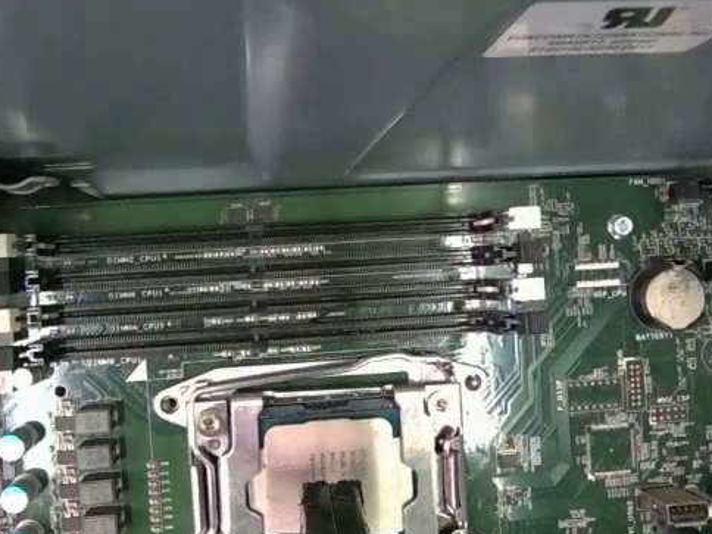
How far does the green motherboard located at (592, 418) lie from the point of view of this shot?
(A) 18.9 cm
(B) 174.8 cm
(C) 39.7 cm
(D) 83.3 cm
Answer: A
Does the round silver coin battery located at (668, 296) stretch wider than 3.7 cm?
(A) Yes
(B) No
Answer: B
